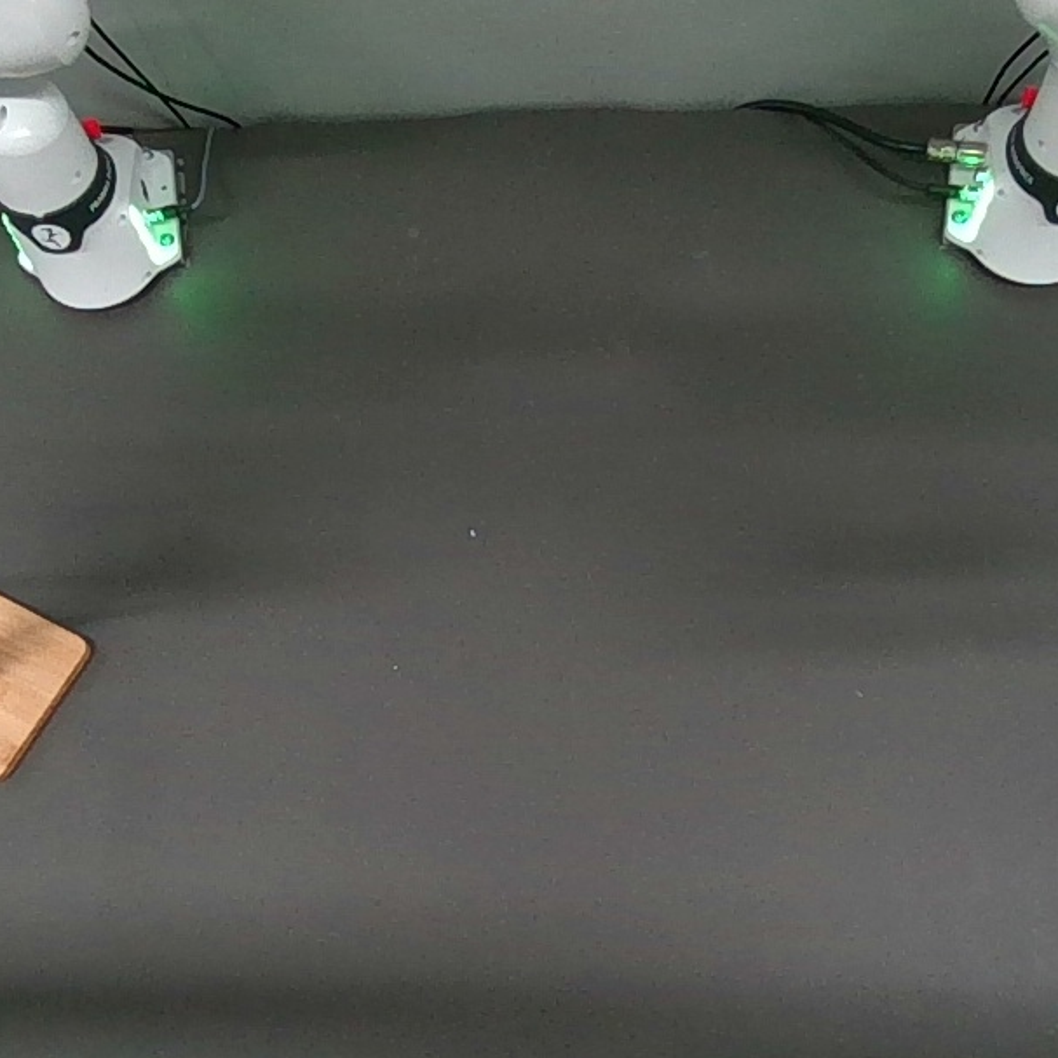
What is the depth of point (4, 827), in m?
1.062
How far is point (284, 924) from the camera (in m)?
1.024
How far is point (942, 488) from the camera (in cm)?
114.5
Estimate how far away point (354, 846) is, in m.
1.046
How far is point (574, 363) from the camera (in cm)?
120.6
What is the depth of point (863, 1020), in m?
0.974
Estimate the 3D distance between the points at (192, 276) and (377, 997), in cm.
80.8
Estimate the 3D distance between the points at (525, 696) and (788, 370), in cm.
45.0
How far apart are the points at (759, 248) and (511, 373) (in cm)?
31.2
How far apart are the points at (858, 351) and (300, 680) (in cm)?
67.5
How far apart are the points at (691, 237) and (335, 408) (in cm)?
43.5
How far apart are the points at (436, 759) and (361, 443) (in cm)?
35.1
